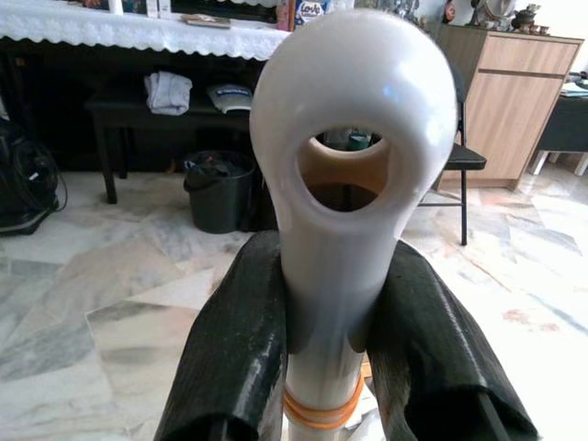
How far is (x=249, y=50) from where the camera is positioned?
4.810 ft

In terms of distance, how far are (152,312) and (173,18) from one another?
106.1 centimetres

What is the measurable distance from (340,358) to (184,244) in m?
1.425

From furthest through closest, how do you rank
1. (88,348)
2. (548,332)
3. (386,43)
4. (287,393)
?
1. (548,332)
2. (88,348)
3. (287,393)
4. (386,43)

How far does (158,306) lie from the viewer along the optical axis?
1.152 metres

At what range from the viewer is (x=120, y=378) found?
0.941 m

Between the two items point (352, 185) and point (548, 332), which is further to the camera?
point (548, 332)

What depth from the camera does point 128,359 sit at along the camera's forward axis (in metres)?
0.984

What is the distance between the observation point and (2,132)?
4.063 ft

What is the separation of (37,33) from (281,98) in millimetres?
1643

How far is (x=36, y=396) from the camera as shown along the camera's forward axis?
0.881 m

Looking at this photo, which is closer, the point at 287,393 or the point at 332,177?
the point at 332,177

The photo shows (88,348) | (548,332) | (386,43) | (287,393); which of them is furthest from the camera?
(548,332)

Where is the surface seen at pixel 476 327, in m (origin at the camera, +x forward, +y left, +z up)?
(0.075, -0.036, -0.022)

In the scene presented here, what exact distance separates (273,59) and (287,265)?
1.58 inches

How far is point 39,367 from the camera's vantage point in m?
0.940

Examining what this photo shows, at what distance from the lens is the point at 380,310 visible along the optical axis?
73mm

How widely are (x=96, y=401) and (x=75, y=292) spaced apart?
1.313 feet

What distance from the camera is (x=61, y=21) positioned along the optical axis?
1274 millimetres

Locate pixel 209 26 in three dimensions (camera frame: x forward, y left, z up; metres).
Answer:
(1.393, 0.332, 0.729)

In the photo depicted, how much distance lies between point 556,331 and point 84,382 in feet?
4.805

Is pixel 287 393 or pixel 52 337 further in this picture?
pixel 52 337

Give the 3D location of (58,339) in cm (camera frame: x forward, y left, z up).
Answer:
(100.9, 65.1, -32.5)
